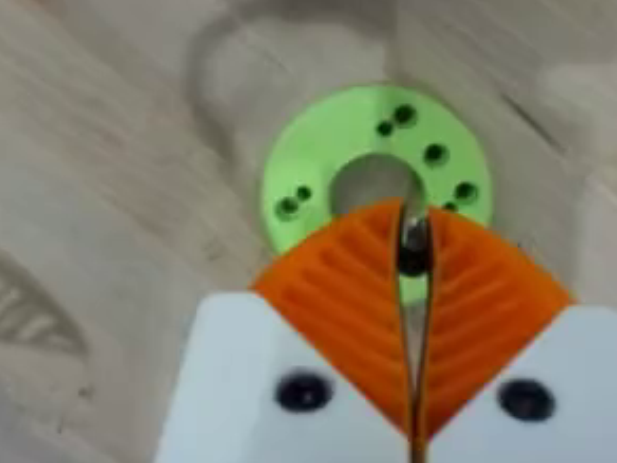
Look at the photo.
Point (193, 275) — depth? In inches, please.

13.1 in

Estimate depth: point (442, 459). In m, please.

0.127 m

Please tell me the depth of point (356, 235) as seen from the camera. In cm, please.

18.0 cm

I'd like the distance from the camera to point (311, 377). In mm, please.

144 mm

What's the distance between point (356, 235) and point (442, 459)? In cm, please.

6.5 cm

